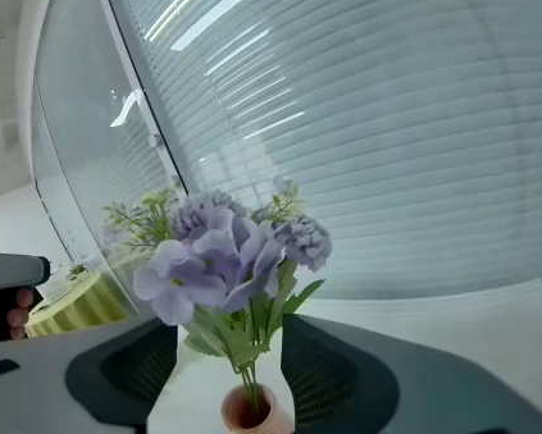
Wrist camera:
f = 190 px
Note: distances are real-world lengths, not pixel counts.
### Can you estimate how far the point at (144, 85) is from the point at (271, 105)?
That's roughly 331 millimeters.

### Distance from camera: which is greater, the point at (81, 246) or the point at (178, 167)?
The point at (81, 246) is the farther one.

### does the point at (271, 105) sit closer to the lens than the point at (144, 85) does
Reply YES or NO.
YES

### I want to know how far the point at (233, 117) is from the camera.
It's 322 millimeters away.

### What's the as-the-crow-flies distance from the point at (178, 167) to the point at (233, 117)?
It comes to 188 millimeters.

